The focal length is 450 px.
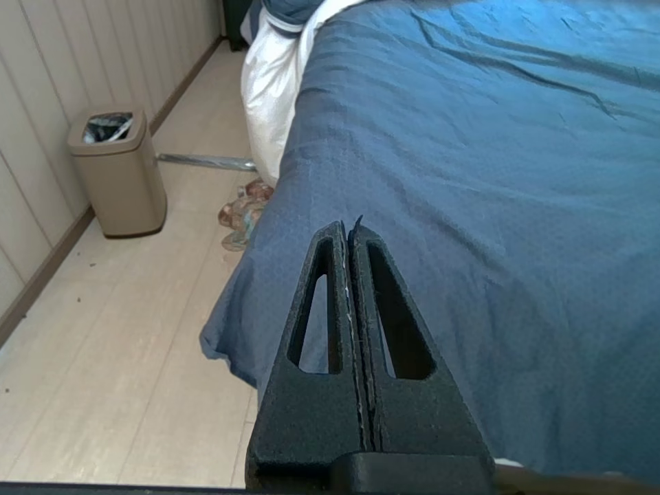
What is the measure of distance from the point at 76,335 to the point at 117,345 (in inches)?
4.60

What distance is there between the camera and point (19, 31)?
39.12 inches

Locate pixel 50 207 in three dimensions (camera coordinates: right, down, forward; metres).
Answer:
(-0.759, -0.109, 1.174)

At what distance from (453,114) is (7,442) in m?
1.094

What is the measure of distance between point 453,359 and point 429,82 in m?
0.393

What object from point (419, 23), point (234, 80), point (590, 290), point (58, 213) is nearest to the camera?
point (590, 290)

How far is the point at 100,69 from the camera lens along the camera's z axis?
51.84 inches

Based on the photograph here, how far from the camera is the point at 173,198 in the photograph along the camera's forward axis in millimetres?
1438

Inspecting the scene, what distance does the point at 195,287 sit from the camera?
47.22 inches

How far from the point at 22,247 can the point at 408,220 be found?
109.0cm

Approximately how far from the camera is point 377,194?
451mm

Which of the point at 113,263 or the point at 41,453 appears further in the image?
the point at 113,263

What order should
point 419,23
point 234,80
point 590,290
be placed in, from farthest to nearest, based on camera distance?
point 234,80, point 419,23, point 590,290

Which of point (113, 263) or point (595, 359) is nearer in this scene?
point (595, 359)

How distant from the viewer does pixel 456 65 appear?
679mm

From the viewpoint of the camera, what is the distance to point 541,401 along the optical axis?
1.441ft

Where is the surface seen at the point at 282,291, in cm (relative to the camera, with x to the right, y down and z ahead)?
(-4.7, 4.4, 43.7)

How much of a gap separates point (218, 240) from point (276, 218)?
891 millimetres

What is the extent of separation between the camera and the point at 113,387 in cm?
100.1

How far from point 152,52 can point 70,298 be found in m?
0.966

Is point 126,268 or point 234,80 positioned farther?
point 234,80

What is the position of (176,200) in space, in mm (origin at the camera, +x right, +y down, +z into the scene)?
(-500, -152, 1433)

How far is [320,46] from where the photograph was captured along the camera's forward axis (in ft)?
2.569
